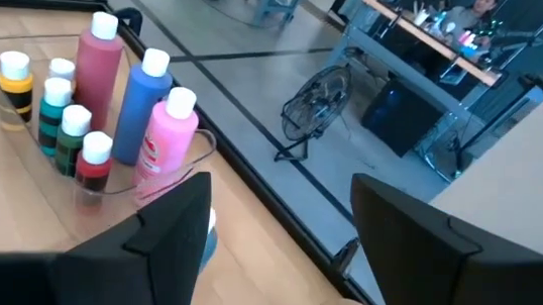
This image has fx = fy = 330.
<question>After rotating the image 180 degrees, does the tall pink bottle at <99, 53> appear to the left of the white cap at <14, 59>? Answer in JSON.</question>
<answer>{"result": "yes"}</answer>
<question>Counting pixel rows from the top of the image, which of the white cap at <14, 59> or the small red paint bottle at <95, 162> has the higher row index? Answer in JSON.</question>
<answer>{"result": "the small red paint bottle"}</answer>
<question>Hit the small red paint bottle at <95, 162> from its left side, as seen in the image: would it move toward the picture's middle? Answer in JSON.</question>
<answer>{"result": "yes"}</answer>
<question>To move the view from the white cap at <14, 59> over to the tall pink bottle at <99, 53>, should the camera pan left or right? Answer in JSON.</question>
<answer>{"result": "right"}</answer>
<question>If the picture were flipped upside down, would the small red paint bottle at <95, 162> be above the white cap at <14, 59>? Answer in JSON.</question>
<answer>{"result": "yes"}</answer>
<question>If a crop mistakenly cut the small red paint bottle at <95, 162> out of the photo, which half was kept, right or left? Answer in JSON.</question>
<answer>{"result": "right"}</answer>
